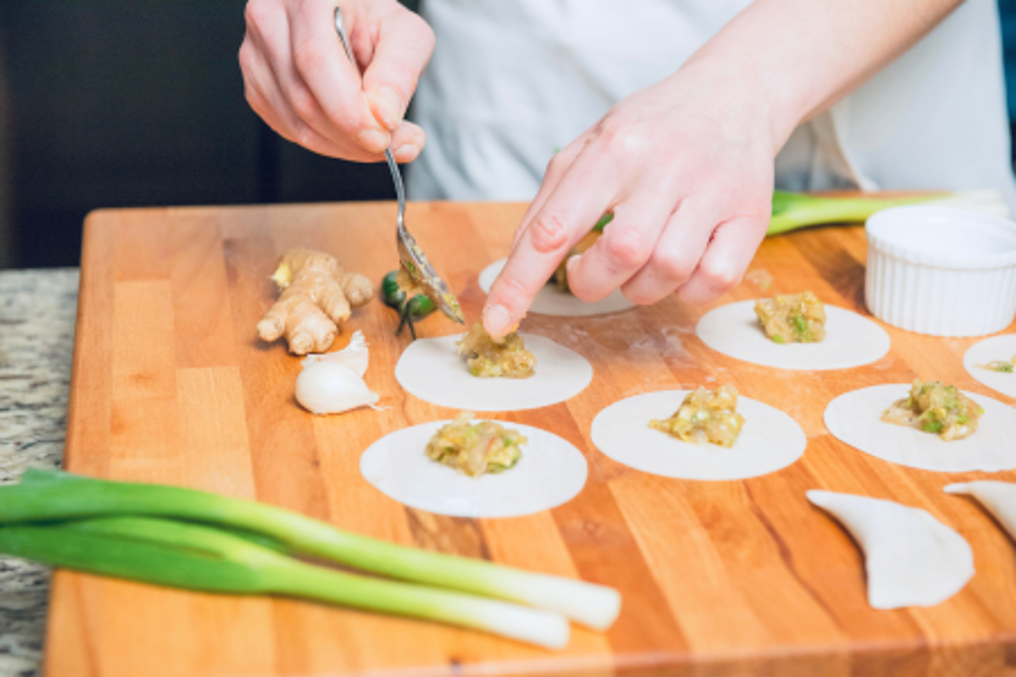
Q: Find the true width of the ginger root.
A: 3.9 centimeters
Q: How wide is the green onion at <861, 208>, for grasping purposes?
A: 1.4 centimeters
Q: How long does the chopped filling pile at <475, 445> measure from end to end?
A: 3.7 centimeters
Q: Figure out the length of the round dumpling wrapper at <482, 493>.
A: 8.9 centimeters
Q: Check the length of the metal spoon.
A: 15.0 centimeters
Q: Estimate how far from the lens the green onion at <861, 208> is.
A: 87.9 centimeters
